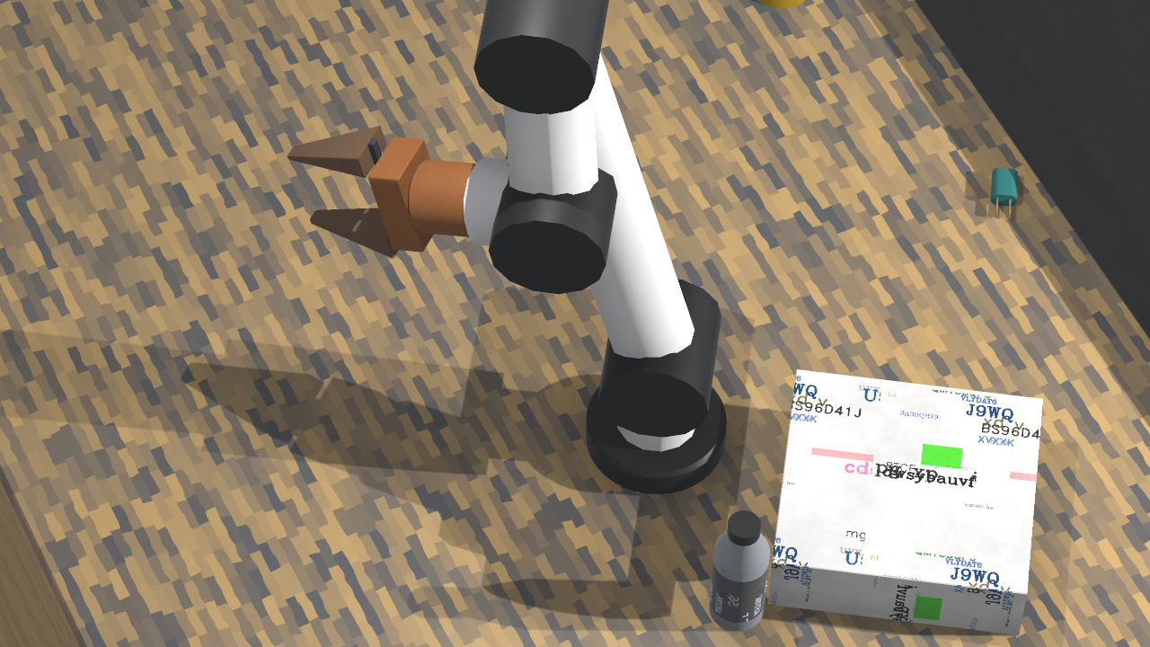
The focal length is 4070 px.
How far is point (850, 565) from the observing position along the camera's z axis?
145.80 inches

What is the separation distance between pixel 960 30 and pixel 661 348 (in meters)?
1.300

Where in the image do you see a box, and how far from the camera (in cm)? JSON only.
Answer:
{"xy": [906, 502], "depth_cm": 374.6}

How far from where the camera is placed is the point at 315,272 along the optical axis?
398.0 centimetres

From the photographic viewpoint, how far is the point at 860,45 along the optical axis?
13.673ft

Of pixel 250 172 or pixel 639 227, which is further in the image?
pixel 250 172

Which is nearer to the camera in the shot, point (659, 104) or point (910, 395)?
point (910, 395)

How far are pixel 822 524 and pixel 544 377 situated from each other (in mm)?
340

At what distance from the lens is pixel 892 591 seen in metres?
3.715

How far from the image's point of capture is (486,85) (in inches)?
133.78

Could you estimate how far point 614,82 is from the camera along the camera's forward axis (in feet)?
13.557

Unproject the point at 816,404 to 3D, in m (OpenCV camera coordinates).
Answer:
(0.226, 0.076, 3.810)

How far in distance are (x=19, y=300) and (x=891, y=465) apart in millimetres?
867

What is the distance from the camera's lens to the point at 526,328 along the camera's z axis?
3945 mm

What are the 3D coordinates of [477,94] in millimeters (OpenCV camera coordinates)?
(-99, -232, 4119)

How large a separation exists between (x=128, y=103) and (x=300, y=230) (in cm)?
24.0

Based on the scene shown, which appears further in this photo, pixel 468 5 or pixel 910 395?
pixel 468 5

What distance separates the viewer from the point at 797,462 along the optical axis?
3770mm
